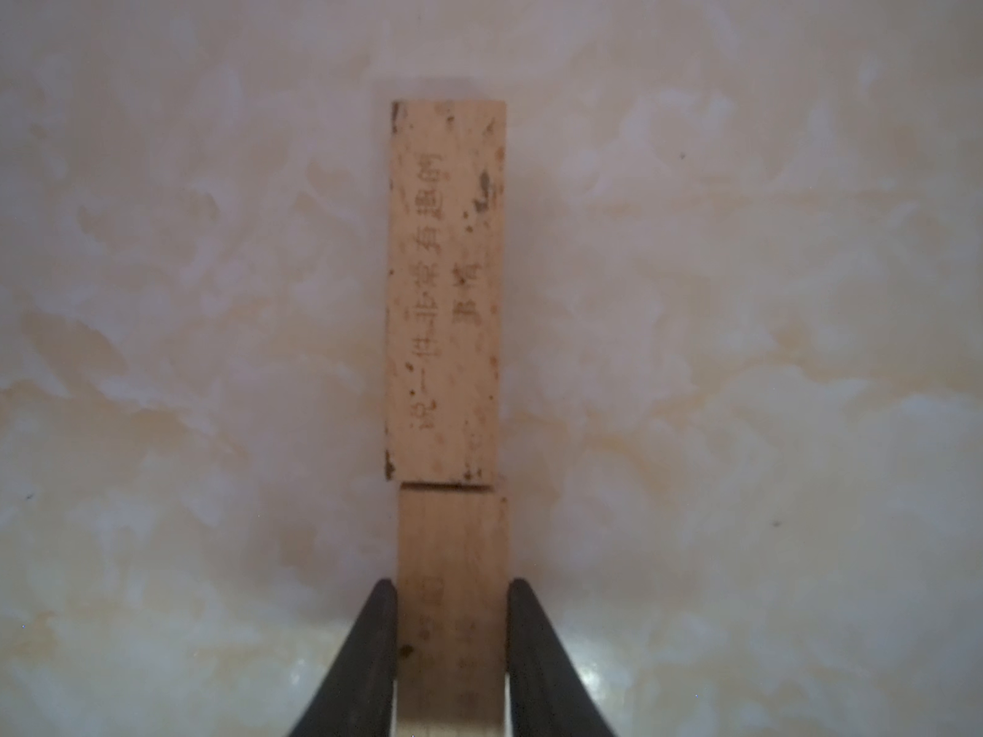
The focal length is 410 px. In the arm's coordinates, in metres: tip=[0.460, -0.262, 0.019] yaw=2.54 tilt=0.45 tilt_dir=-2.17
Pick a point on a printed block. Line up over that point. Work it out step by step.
Printed block: pixel (446, 287)
Where the gripper would land: (453, 598)
Gap right in the image ≈ -0.001 m
Gap up in the image ≈ 0.066 m
Image right, in the arm's axes = (cos(yaw), sin(yaw)) = (cos(2.54), sin(2.54)) = (-0.824, 0.566)
Image up, in the arm's axes = (-sin(yaw), cos(yaw)) = (-0.566, -0.824)
Move = gap right · image right + gap up · image up = -0.001 · (-0.824, 0.566) + 0.066 · (-0.566, -0.824) = (-0.037, -0.055) m
Goal = tip + move = (0.460, -0.262) + (-0.037, -0.055) = (0.423, -0.317) m
Length of the move = √((-0.037)² + (-0.055)²) = 0.066 m
Lined up to begin with (within 0.02 m)? 0.066 ≥ 0.02, so no
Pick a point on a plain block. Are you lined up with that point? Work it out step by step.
Plain block: pixel (452, 535)
Where the gripper would land: (453, 598)
Gap right in the image ≈ 0.000 m
Gap up in the image ≈ 0.018 m
Image right, in the arm's axes = (cos(yaw), sin(yaw)) = (cos(2.54), sin(2.54)) = (-0.824, 0.566)
Image up, in the arm's axes = (-sin(yaw), cos(yaw)) = (-0.566, -0.824)
Move = gap right · image right + gap up · image up = 0.000 · (-0.824, 0.566) + 0.018 · (-0.566, -0.824) = (-0.010, -0.015) m
Goal = tip + move = (0.460, -0.262) + (-0.010, -0.015) = (0.450, -0.277) m
Length of the move = √((-0.010)² + (-0.015)²) = 0.018 m
Lined up (within 0.02 m)? 0.018 < 0.02, so yes
